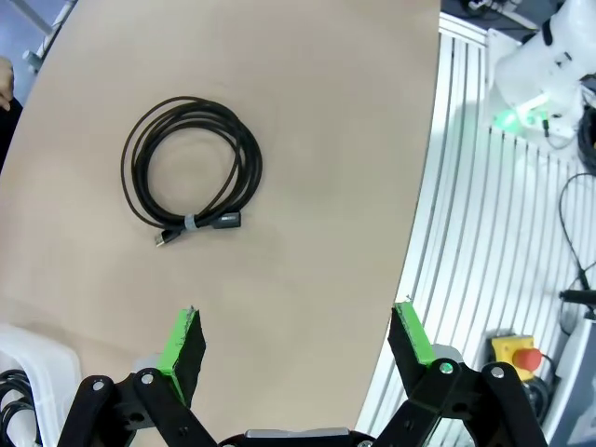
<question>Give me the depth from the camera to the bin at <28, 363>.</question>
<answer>I'd estimate 25.2 centimeters.</answer>
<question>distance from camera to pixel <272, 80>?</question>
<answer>38.5 centimeters or so.</answer>
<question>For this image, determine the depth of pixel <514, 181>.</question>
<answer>That's 52.3 centimeters.</answer>
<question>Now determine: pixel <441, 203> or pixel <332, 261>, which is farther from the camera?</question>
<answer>The more distant is pixel <441, 203>.</answer>
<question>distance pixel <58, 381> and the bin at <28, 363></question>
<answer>Roughly 5.0 centimeters in a straight line.</answer>
